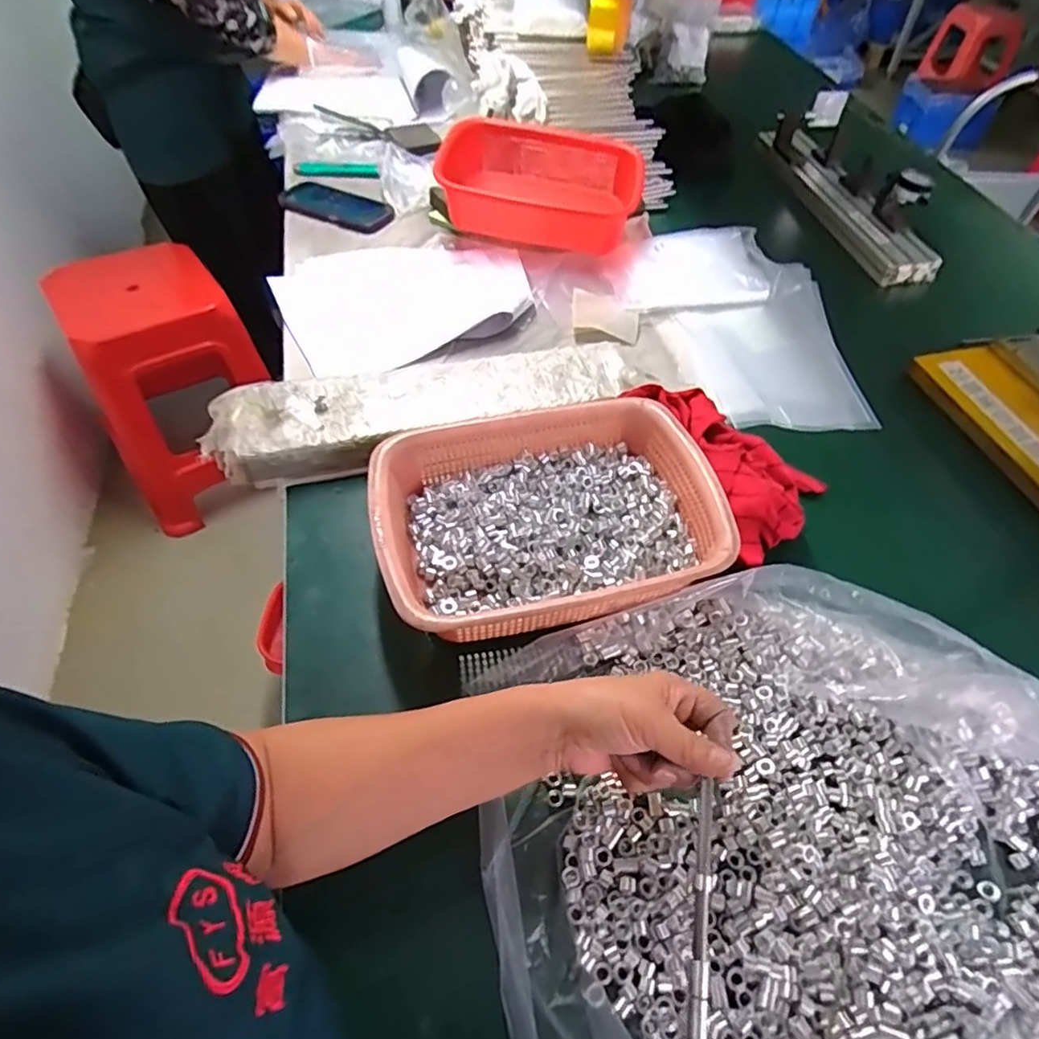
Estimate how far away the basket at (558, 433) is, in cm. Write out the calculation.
Edges: (375, 552), (724, 491)
Actual size ≈ 32.3 cm
Apparent size = √((724 − 375)² + (552 − 491)²) = 354 px
Focal length ≈ 600 px
Depth = focal length × actual size ÷ apparent size = 600 × 32.3 ÷ 354 = 54.7 cm
